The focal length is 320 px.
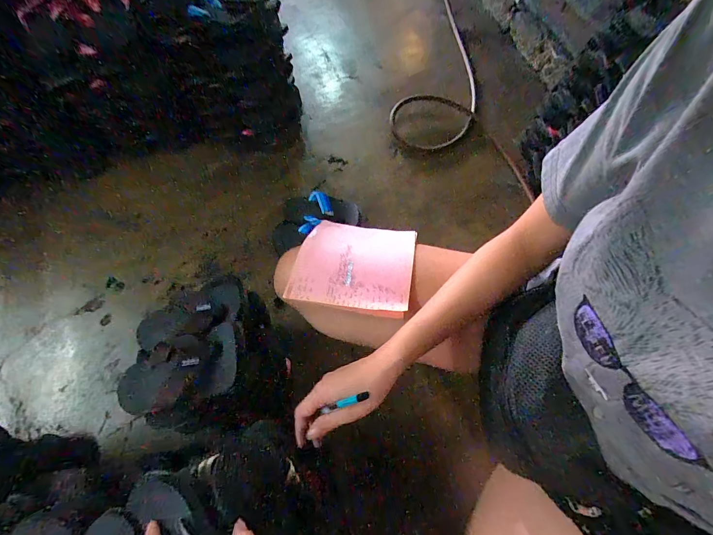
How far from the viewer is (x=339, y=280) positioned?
43.8cm

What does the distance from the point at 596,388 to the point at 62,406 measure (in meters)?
0.854

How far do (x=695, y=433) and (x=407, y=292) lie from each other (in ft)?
0.918

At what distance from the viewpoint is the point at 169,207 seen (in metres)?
0.729

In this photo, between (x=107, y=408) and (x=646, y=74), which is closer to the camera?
(x=646, y=74)

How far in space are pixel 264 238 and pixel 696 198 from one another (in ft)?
2.323

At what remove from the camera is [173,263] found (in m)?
0.741

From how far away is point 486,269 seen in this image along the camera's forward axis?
0.379 meters

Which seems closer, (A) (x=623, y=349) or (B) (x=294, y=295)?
(A) (x=623, y=349)

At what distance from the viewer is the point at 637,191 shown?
0.195 m

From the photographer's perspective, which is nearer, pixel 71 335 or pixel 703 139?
pixel 703 139

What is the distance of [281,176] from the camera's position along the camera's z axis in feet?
2.687

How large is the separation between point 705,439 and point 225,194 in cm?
78.9

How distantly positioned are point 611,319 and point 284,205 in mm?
665

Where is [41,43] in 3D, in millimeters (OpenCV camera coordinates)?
(-453, -322, 464)

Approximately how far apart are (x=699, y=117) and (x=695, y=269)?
82 millimetres

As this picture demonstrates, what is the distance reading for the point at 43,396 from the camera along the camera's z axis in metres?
0.625

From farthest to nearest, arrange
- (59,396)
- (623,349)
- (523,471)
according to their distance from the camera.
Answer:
(59,396)
(523,471)
(623,349)

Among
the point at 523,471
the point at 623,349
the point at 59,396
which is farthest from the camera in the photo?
the point at 59,396

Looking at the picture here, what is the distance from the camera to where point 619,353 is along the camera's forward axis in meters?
0.207

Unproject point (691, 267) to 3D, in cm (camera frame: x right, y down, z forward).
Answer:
(18.8, 0.0, 18.2)

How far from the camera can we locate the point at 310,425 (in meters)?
0.361

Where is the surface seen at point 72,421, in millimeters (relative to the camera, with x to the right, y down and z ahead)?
(-538, 291, 612)
